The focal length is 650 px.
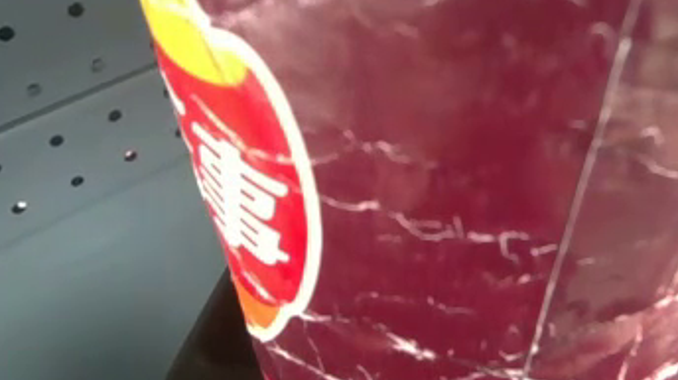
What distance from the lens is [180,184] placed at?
300 millimetres

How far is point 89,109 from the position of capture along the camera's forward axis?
26.3cm

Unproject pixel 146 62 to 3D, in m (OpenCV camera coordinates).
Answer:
(-0.077, -0.051, 0.266)

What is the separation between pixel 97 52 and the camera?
0.823ft

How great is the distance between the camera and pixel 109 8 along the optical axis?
9.56 inches

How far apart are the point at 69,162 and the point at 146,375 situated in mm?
93

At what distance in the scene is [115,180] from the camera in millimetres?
291

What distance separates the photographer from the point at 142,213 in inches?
11.36

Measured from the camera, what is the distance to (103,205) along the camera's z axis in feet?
0.950

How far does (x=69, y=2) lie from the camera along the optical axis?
23.3 centimetres

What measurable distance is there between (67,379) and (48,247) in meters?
0.061

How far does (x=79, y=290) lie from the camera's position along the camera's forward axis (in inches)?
10.43

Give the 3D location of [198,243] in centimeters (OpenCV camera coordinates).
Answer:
(-6.0, 2.3, 28.1)

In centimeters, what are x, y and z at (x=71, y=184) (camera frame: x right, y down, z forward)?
(-11.1, -0.2, 27.8)
